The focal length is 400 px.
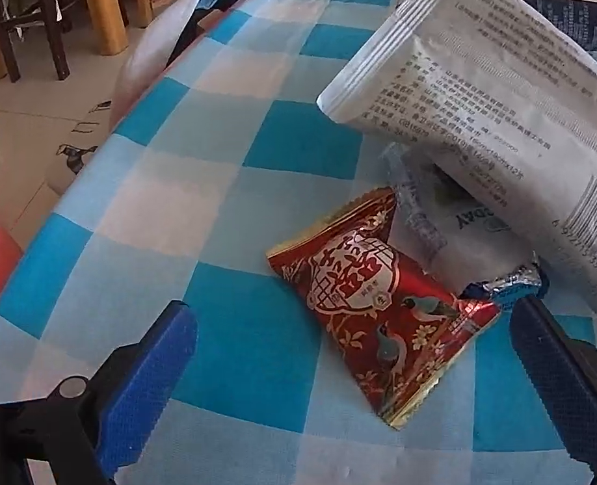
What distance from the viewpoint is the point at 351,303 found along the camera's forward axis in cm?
12.6

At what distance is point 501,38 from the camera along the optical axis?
0.125 m

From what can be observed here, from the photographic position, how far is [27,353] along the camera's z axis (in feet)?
0.437

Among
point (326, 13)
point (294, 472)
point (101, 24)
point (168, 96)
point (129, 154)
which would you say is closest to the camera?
point (294, 472)

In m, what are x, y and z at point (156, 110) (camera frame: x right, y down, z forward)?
(-0.085, -0.073, 0.213)

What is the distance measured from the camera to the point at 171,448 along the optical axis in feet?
0.383

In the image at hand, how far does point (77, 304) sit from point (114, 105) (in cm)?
19.2

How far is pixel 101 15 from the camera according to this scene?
1.053 m

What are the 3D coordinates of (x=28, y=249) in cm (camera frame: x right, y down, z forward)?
(-12.7, 0.8, 15.6)

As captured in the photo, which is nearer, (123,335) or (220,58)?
(123,335)

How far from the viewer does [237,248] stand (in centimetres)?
16.3

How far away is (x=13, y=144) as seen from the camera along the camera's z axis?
953mm

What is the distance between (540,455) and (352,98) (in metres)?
0.143

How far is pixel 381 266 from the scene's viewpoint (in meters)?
0.125

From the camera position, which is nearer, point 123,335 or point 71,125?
point 123,335

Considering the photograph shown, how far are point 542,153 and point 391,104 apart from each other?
55 mm

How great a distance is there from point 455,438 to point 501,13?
0.159 metres

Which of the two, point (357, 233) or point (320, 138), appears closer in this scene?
point (357, 233)

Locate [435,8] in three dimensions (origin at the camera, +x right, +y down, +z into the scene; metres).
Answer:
(0.053, -0.093, 0.132)

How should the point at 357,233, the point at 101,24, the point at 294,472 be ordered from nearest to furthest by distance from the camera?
the point at 294,472 → the point at 357,233 → the point at 101,24

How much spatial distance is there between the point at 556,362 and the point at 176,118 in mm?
212

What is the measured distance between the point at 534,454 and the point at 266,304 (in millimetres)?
111

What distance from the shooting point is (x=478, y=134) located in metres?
0.116
